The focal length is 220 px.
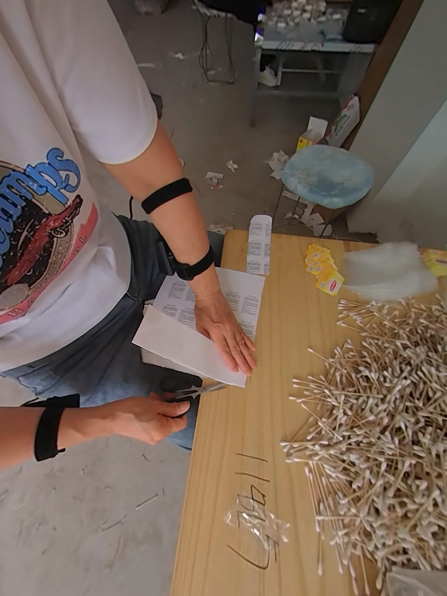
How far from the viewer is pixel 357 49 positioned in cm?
104.3

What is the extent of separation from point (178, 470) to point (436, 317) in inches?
32.56

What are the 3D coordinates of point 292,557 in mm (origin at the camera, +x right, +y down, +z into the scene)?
(90, 340, 286)

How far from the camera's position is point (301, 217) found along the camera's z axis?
1186mm

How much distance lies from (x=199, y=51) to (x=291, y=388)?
102.92 inches

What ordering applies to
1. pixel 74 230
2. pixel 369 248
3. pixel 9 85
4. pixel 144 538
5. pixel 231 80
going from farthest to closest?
pixel 231 80 → pixel 144 538 → pixel 369 248 → pixel 74 230 → pixel 9 85

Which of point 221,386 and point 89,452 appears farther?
point 89,452

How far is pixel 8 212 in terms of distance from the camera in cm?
18.1

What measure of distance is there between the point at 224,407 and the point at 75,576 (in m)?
0.76

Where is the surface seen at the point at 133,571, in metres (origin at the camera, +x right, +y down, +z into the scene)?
(-0.253, 0.774, 0.616)

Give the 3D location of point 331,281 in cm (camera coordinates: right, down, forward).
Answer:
(23.3, -3.5, 47.0)

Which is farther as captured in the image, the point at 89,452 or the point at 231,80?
the point at 231,80

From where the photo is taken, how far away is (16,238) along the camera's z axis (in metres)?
0.19

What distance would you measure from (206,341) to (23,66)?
0.34 m

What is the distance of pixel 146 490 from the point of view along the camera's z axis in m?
0.70

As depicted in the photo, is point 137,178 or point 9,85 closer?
point 9,85

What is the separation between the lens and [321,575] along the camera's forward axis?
0.28m

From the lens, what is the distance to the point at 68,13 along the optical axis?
0.14 metres

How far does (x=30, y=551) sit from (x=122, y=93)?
1109 millimetres

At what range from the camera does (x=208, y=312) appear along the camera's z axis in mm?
395

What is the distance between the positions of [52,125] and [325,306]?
470 mm

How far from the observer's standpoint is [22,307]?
0.764 feet

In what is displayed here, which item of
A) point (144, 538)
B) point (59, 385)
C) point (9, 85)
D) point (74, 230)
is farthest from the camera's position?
point (144, 538)
